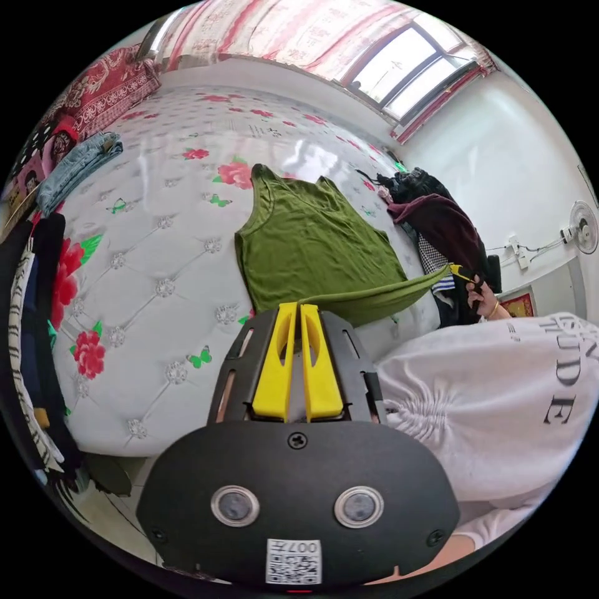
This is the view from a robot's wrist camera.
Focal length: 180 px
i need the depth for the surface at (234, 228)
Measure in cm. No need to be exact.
35 centimeters
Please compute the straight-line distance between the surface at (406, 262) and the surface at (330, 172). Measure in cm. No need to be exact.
50 centimeters
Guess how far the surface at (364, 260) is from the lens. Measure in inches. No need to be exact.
19 inches
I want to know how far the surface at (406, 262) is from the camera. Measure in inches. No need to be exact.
25 inches
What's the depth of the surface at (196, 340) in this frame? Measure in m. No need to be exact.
0.25 meters
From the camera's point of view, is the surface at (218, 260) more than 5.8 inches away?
yes
